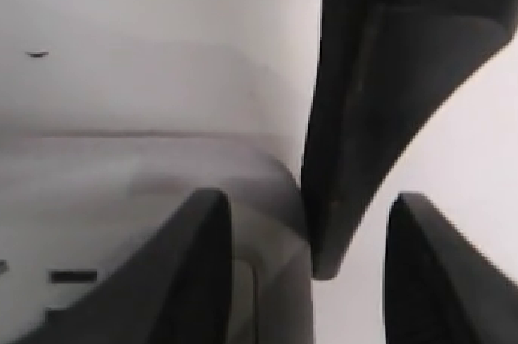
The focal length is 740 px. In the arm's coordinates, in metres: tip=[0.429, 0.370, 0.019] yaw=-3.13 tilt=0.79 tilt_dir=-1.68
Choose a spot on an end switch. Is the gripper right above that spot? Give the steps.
End switch: pixel (241, 313)
Going straight down, the gripper lands at: (297, 297)
Error right in the image ~ -0.010 m
Error up in the image ~ -0.003 m
Image right, in the arm's axes = (cos(yaw), sin(yaw)) = (cos(-3.13), sin(-3.13)) = (-1.000, -0.012)
Image up, in the arm's axes = (-sin(yaw), cos(yaw)) = (0.012, -1.000)
Move = error right * image right + error up * image up = -0.010 * (-1.000, -0.012) + (-0.003) * (0.012, -1.000) = (0.010, 0.003) m
Goal = tip + move = (0.429, 0.370) + (0.010, 0.003) = (0.439, 0.373) m
Distance to move = sqrt(0.010**2 + 0.003**2) = 0.010 m
Lined up (within 0.02 m)? 0.010 < 0.02, so yes
